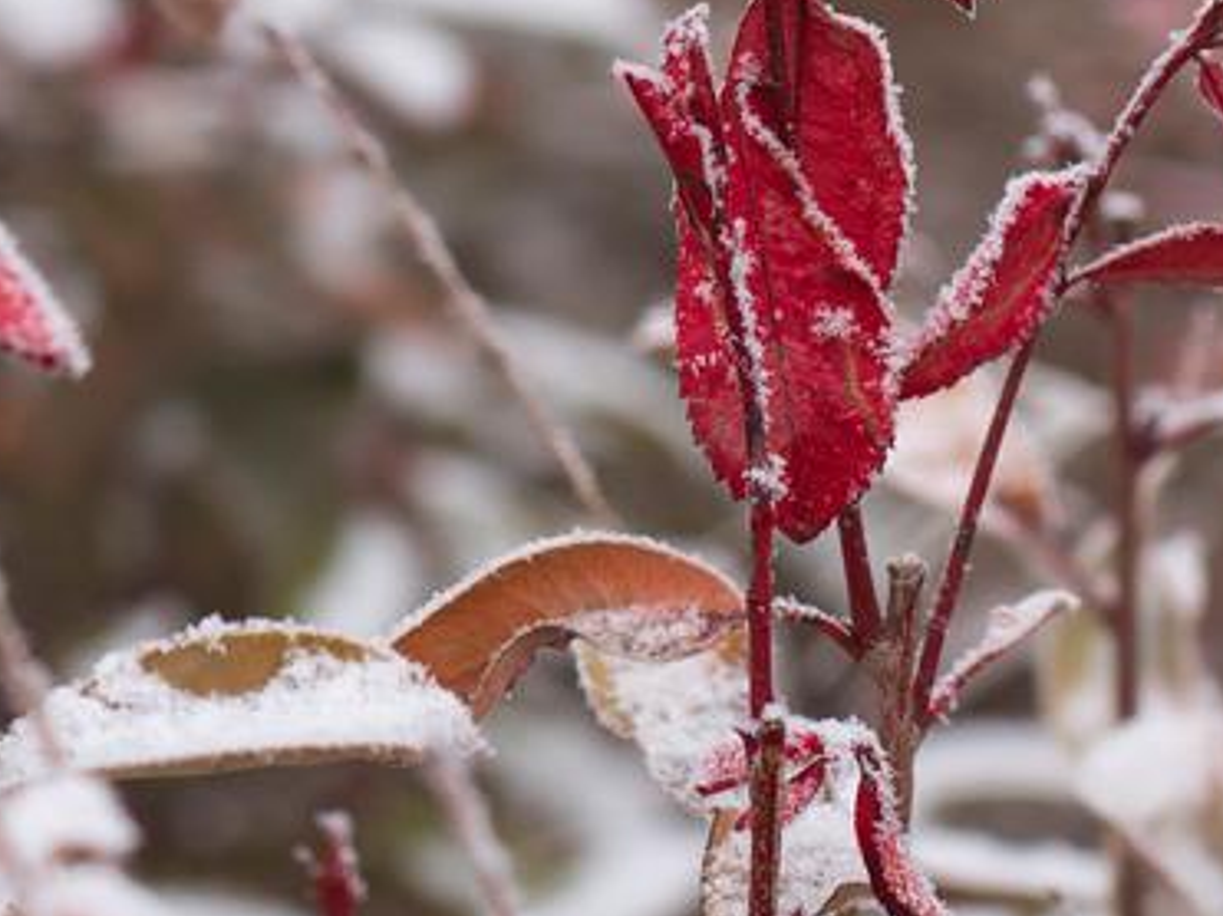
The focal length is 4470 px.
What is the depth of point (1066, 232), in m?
0.392
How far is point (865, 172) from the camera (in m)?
0.389
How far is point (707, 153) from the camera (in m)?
0.376
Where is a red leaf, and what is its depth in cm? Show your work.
Location: (782, 341)
Edge pixels: (736, 100), (819, 532)
Size in the image = √((819 - 736)² + (532 - 100)²) = 440 px
Real size ≈ 3.8 cm
Distance from the camera = focal length · real size / size in the image = 4470 · 3.8 / 440 = 38.6 cm
